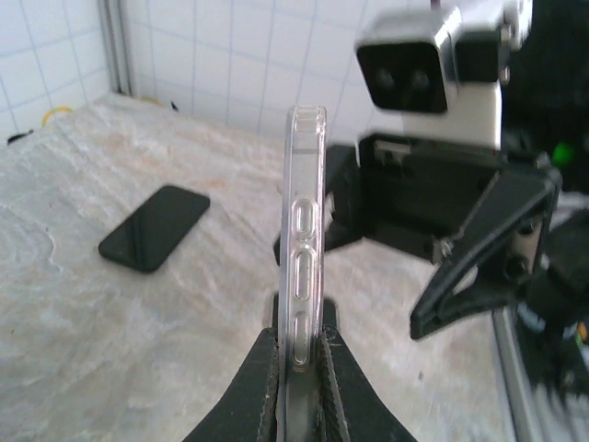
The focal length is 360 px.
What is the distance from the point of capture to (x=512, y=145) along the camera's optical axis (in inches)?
8.35

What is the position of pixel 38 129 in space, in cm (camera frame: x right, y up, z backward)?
(-42.8, 15.6, -59.7)

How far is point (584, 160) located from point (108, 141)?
0.604 meters

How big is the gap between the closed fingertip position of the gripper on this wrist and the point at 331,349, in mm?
20

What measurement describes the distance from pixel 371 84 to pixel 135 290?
32.2cm

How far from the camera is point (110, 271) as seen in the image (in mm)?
394

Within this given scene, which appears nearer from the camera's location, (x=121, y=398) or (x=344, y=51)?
(x=121, y=398)

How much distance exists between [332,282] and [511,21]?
328mm

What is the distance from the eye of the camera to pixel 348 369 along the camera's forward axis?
0.228 ft

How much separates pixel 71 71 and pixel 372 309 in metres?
0.642

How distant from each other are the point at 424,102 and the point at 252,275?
0.988 ft

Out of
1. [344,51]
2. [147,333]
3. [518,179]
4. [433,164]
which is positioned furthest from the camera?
[344,51]

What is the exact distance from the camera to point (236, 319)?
0.376 metres

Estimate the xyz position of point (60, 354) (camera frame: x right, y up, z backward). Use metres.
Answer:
(-0.209, -0.117, -0.319)

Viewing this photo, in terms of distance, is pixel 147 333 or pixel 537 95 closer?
pixel 537 95

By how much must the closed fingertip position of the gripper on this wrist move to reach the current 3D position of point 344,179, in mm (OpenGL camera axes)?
(28, 58, -110)

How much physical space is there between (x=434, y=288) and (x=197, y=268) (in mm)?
328

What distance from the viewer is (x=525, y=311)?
16.96 inches

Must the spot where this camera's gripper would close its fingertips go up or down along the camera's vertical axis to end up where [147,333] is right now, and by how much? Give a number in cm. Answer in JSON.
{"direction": "down", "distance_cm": 7.4}

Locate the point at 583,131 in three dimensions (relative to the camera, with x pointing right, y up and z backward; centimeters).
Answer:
(18.2, 5.7, -22.4)

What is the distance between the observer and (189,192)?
50.0 cm

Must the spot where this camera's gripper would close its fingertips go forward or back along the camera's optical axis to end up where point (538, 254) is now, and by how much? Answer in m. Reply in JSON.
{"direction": "forward", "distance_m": 0.062}

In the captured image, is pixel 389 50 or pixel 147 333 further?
pixel 147 333

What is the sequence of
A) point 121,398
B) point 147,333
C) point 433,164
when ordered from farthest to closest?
1. point 147,333
2. point 121,398
3. point 433,164

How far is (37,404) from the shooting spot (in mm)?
287

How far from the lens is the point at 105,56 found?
694 mm

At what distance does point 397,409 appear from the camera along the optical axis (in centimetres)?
33.4
